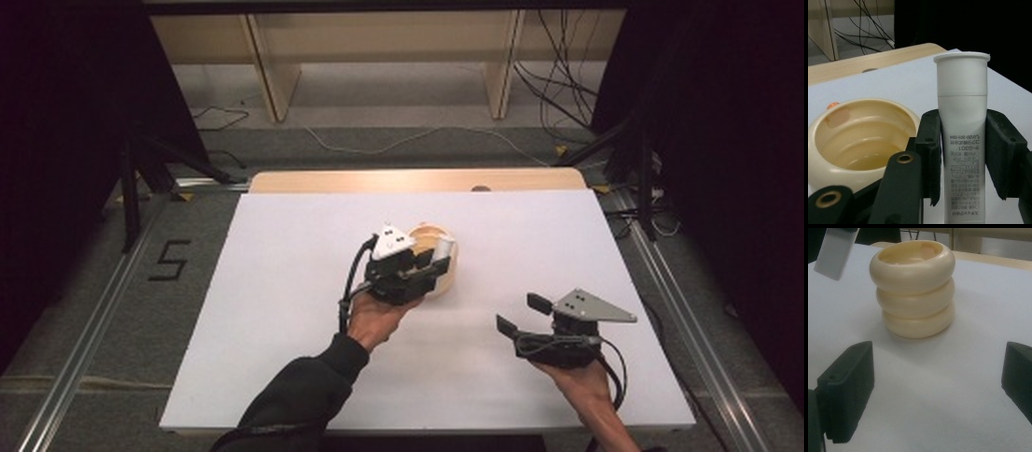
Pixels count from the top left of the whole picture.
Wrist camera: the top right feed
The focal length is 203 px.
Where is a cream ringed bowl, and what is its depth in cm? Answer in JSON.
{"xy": [856, 140], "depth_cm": 21.9}
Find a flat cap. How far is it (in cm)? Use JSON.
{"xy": [962, 76], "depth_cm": 8.6}
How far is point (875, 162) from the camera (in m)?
0.235
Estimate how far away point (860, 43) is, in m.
1.909
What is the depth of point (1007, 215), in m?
0.240
